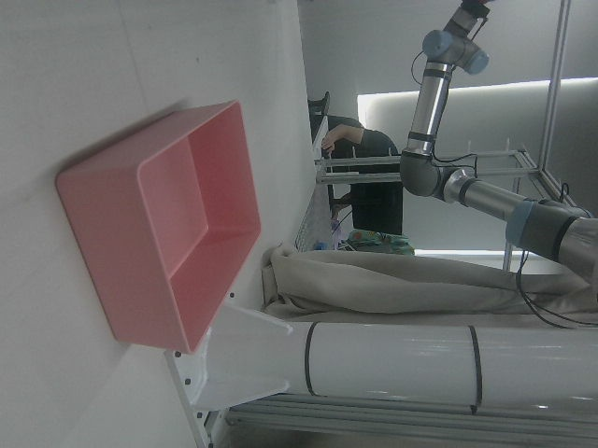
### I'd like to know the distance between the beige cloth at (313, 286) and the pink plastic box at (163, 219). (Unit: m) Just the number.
0.51

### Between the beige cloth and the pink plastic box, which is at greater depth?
beige cloth

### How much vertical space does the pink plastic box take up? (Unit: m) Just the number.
0.10

